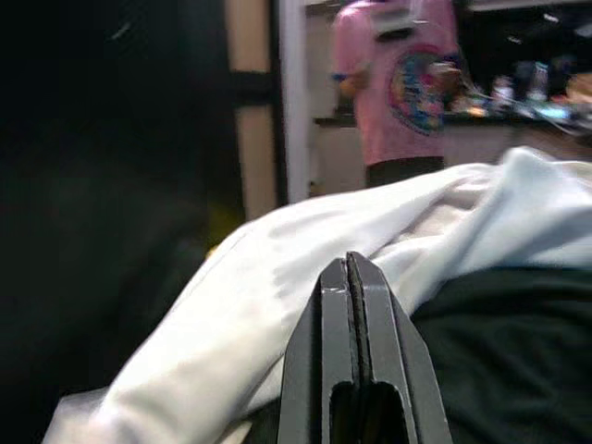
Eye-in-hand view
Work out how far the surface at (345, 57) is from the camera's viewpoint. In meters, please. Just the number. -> 1.217
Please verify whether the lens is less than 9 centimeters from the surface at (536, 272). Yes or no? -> no
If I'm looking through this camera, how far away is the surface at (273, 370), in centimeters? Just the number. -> 18.3
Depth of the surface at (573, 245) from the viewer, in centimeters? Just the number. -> 17.7
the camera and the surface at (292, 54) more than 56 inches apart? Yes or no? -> no
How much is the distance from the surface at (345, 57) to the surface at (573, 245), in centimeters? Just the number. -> 117.6
